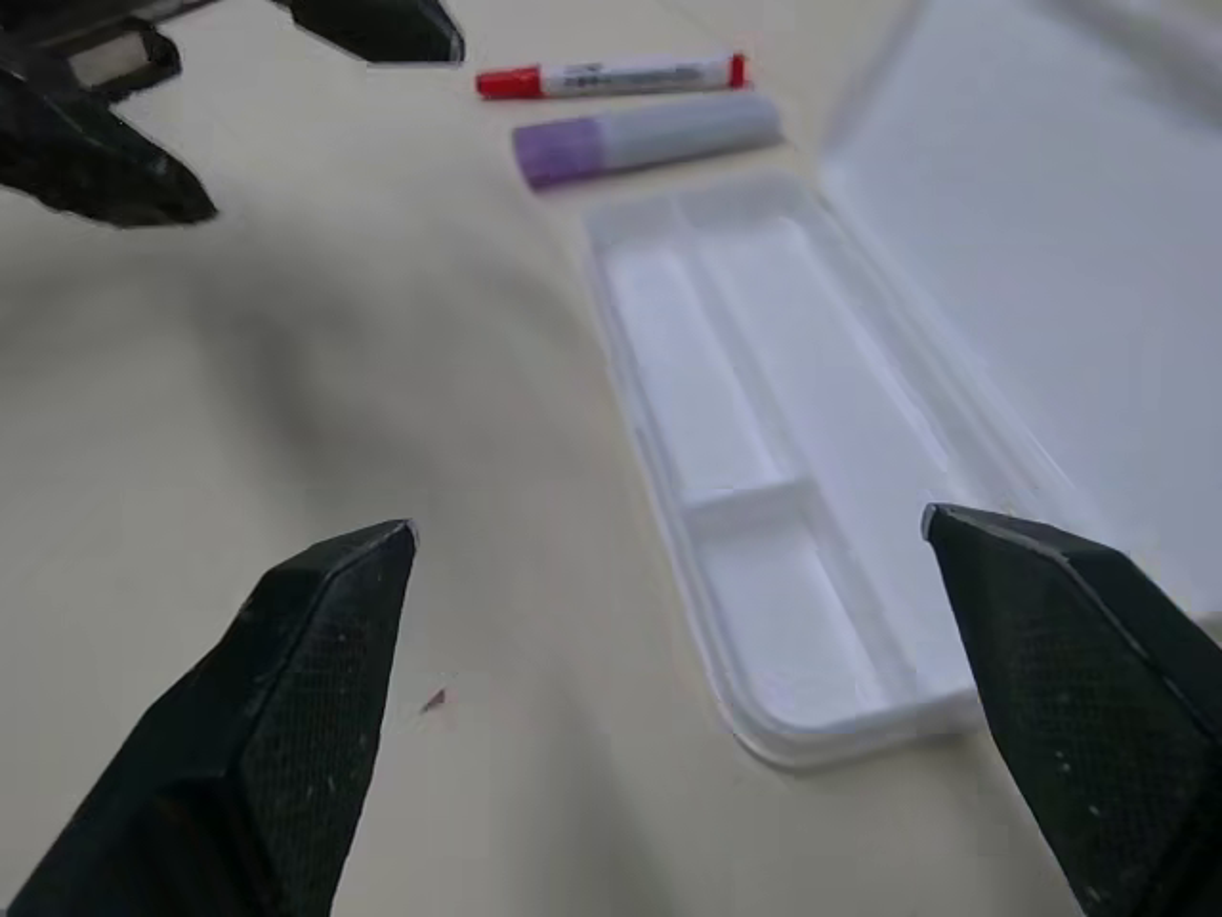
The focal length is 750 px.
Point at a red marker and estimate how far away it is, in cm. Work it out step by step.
Pixel: (611, 79)
Edges: (476, 87), (744, 70)
Size in the image = √((744 − 476)² + (87 − 70)²) = 269 px
Physical size ≈ 12.8 cm
Distance from the camera = focal length × physical size ÷ size in the image = 750 × 12.8 ÷ 269 = 35.7 cm
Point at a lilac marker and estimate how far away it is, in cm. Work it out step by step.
Pixel: (646, 142)
Edges: (516, 162), (775, 112)
Size in the image = √((775 − 516)² + (162 − 112)²) = 264 px
Physical size ≈ 11.1 cm
Distance from the camera = focal length × physical size ÷ size in the image = 750 × 11.1 ÷ 264 = 31.5 cm
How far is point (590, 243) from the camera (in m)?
0.285
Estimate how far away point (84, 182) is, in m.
0.136
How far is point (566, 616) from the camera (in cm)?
18.9
